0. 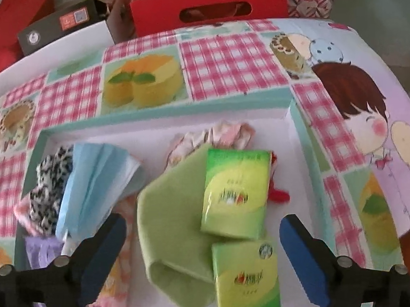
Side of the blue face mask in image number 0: left.
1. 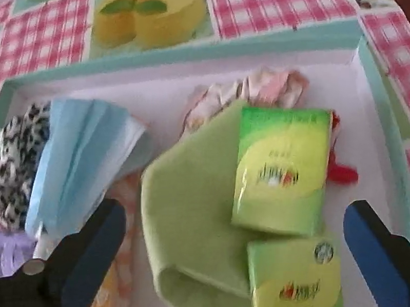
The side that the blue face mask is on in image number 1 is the left.
